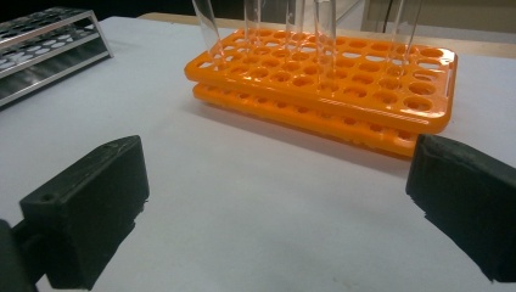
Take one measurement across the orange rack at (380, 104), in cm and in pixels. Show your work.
Real size ≈ 23.9 cm
Edge pixels: (185, 68), (450, 106)
Size in the image = sqrt((450 - 185)^2 + (106 - 68)^2) = 268 px
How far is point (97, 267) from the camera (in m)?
0.063
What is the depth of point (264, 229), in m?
0.185
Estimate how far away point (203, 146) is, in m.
0.257
